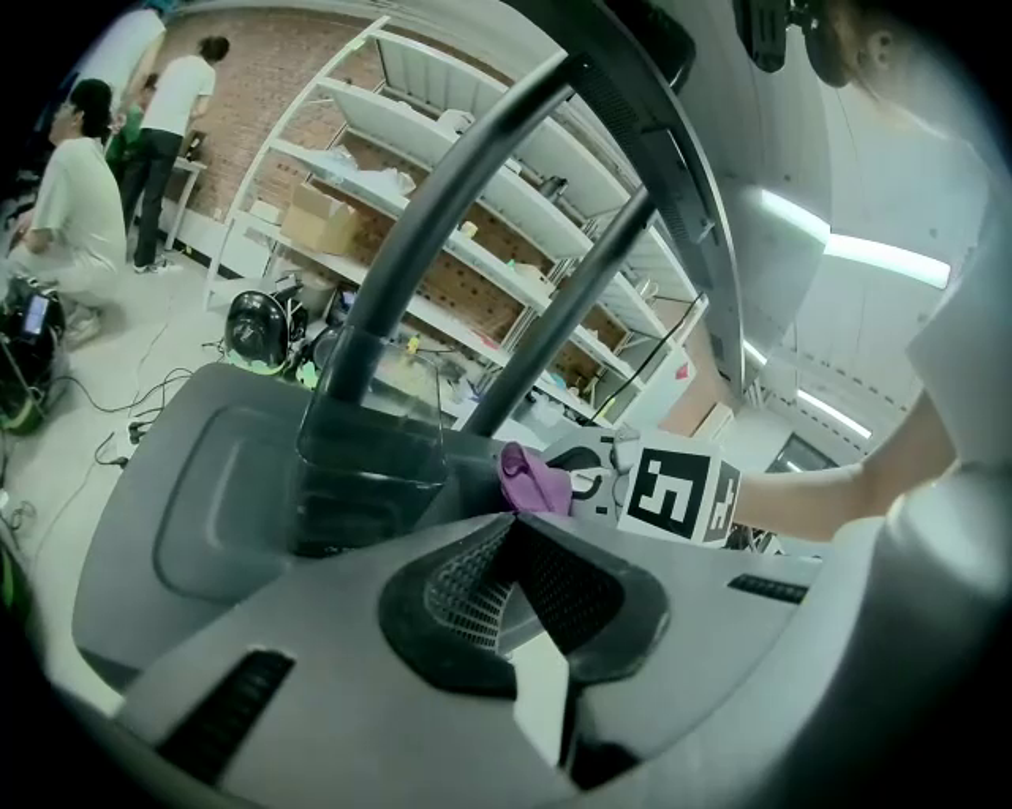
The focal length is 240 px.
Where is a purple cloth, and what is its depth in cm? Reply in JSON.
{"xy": [535, 487], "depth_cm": 22.0}
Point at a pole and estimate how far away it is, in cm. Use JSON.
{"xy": [543, 342], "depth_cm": 31.8}
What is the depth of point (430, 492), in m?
0.108
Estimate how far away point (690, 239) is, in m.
0.216
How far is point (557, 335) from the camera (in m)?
0.316
